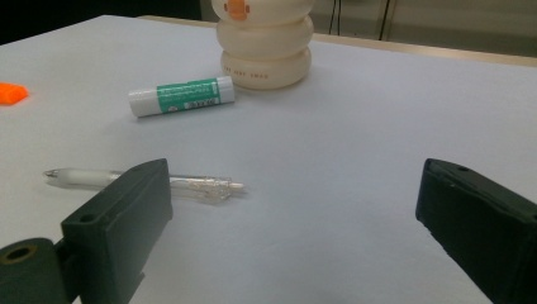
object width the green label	0.023 m
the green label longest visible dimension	0.055 m
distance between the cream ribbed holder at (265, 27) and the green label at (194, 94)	0.089 m
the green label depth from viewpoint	0.257 m
